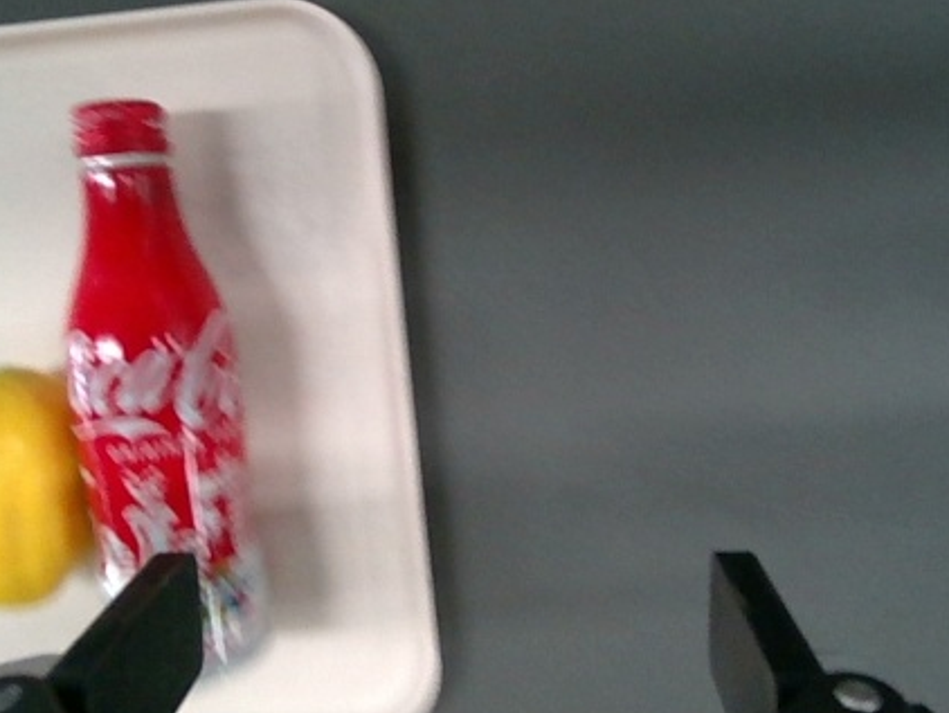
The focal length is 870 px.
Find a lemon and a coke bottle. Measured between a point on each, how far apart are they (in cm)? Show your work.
Lemon: at (3, 495), depth ≈ 26.8 cm
Coke bottle: at (154, 381), depth ≈ 26.1 cm
Offset across the image ≈ 6.2 cm
Depth offset = 26.8 - 26.1 = 0.7 cm
Distance = sqrt(offset across the image^2 + depth offset^2) = sqrt(6.2^2 + 0.7^2) = 6.2 cm
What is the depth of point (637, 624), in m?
0.316
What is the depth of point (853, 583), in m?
0.312
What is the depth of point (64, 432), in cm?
28.1
